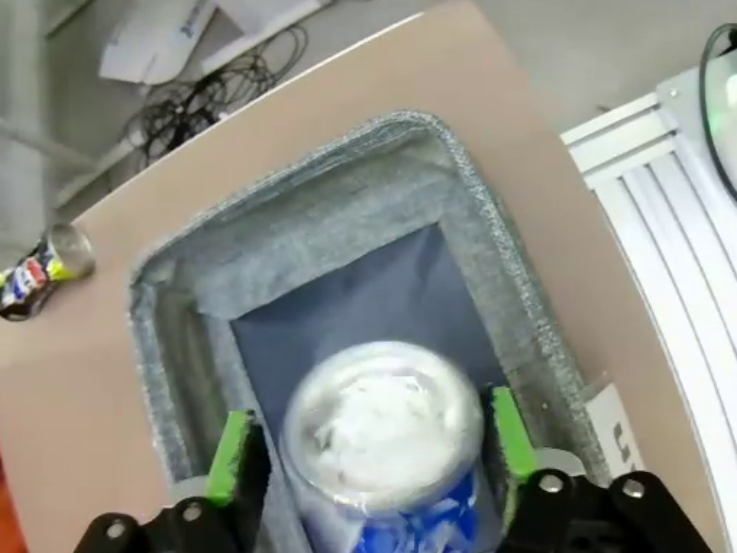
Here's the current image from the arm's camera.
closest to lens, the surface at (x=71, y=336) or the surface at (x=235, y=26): The surface at (x=71, y=336).
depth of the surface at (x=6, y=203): 59.0 inches.
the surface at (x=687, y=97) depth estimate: 16.1 inches.
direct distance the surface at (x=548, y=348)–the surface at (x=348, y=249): 6.1 inches.
